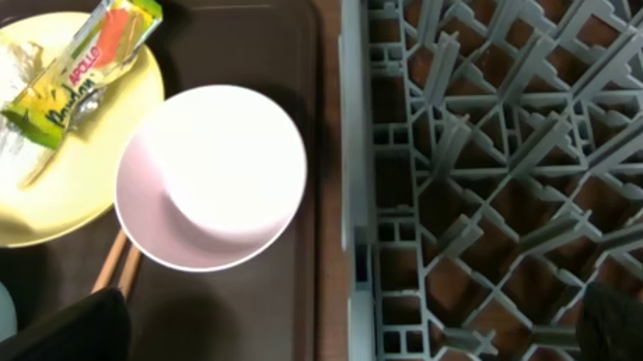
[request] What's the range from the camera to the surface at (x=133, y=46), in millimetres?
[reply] 331mm.
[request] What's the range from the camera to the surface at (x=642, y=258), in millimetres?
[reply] 283mm.
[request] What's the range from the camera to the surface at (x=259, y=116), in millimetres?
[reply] 302mm.
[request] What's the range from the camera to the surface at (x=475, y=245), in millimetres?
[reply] 297mm.
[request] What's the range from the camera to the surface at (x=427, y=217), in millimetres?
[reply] 302mm.
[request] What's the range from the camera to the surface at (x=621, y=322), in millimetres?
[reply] 80mm.
